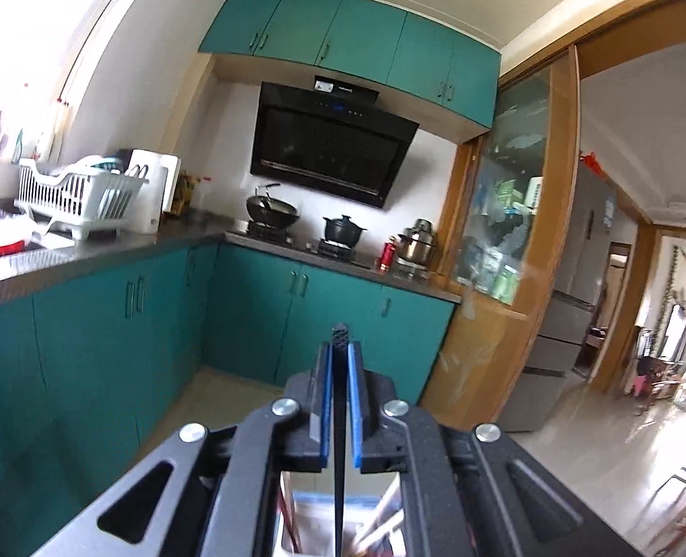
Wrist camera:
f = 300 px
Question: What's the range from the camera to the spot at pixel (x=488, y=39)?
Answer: 126.7 centimeters

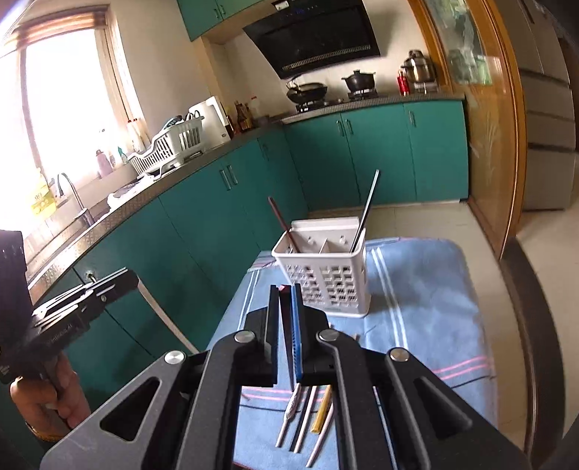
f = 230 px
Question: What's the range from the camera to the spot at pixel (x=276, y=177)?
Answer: 137.0 centimeters

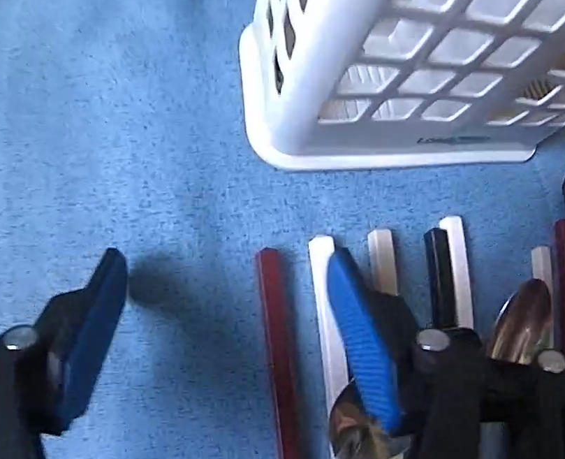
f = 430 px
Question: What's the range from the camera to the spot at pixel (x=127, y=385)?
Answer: 12.0 centimeters

